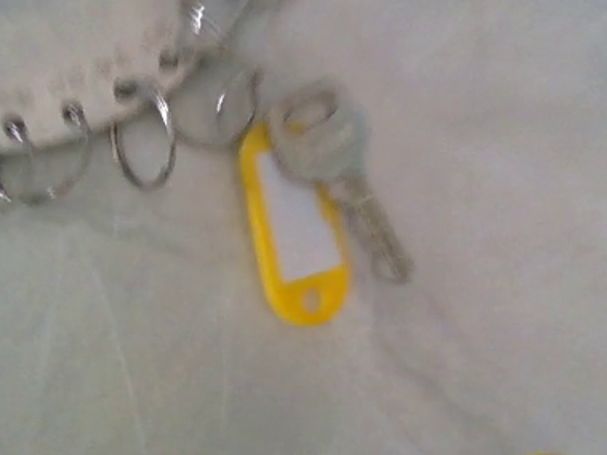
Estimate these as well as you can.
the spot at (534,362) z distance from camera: 16.7 centimeters
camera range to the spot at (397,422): 15.7 centimeters
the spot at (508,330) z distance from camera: 16.5 centimeters
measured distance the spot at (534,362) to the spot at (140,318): 10.4 centimeters
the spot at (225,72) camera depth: 15.1 centimeters
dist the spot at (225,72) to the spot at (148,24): 2.0 centimeters
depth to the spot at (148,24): 14.8 centimeters
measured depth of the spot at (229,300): 14.9 centimeters
